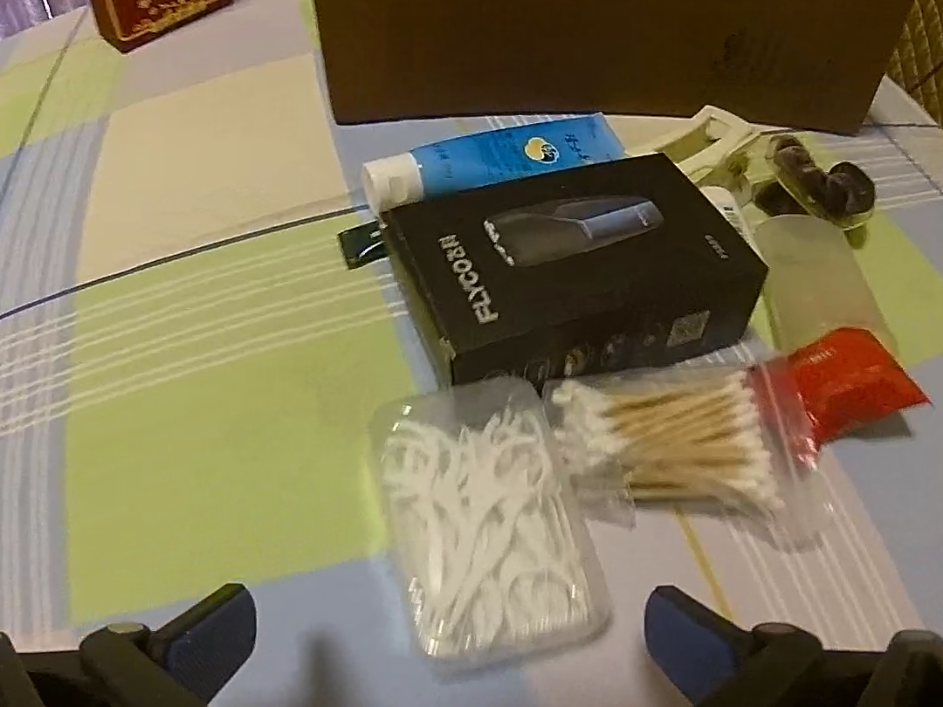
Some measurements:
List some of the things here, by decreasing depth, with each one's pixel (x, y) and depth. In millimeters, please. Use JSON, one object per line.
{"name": "blue white tube", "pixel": [446, 167], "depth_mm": 287}
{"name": "translucent plastic cup", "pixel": [816, 286], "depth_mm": 248}
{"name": "black shaver box", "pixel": [616, 265], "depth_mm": 219}
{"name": "cotton swab pack", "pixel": [737, 438], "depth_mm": 213}
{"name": "red plastic packet", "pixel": [846, 380], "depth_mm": 209}
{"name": "cotton swab pack", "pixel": [495, 558], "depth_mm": 187}

